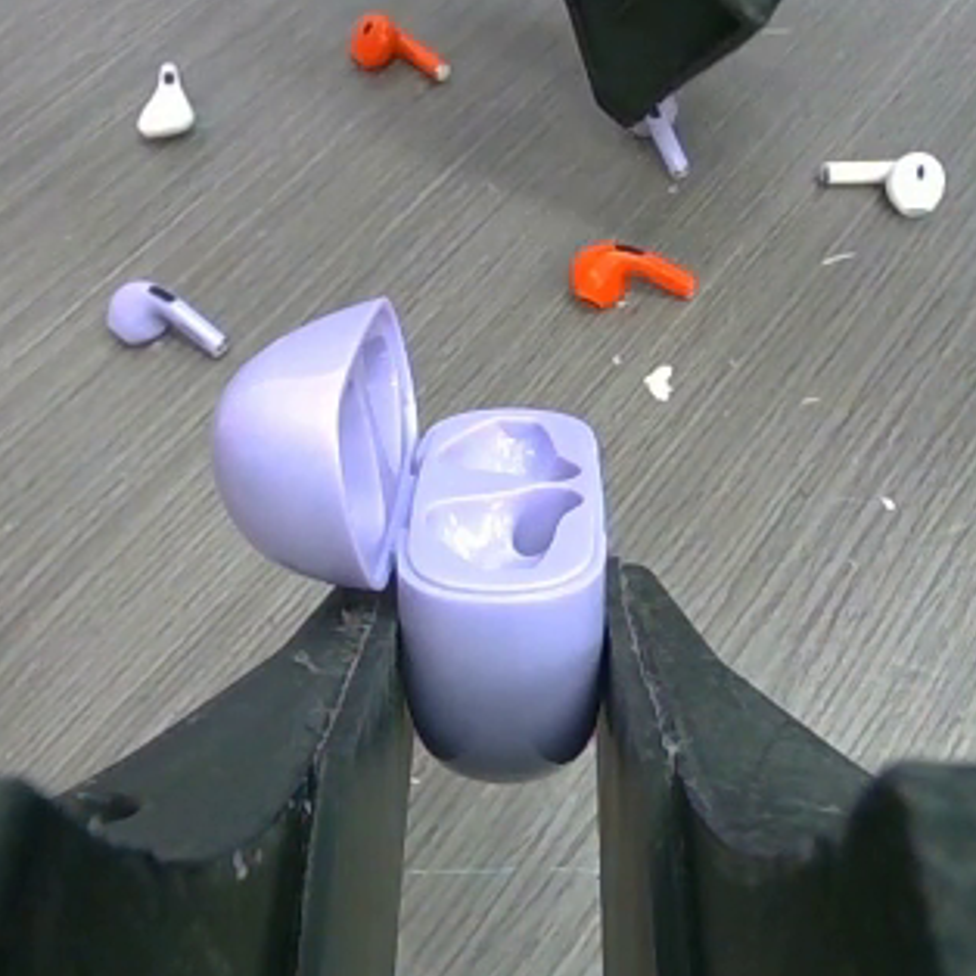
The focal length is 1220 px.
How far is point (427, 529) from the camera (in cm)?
11.9
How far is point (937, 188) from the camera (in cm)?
33.2
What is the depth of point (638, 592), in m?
0.13
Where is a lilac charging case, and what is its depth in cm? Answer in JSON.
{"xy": [483, 517], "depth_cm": 12.2}
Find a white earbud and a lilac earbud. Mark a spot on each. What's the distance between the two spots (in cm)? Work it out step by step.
White earbud: pixel (909, 175), depth ≈ 33.2 cm
Lilac earbud: pixel (144, 312), depth ≈ 31.3 cm
Offset in the image plane ≈ 20.7 cm
Depth offset = 33.2 - 31.3 = 1.9 cm
Distance = √(offset in the image plane² + depth offset²) = √(20.7² + 1.9²) = 20.8 cm
